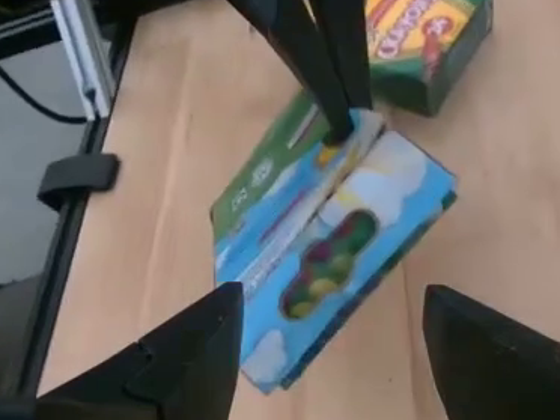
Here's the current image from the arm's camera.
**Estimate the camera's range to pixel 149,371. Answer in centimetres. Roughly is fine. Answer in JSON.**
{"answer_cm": 7}

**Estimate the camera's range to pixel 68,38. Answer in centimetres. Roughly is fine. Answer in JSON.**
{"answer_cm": 35}

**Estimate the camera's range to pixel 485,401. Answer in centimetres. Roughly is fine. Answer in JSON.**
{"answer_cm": 8}

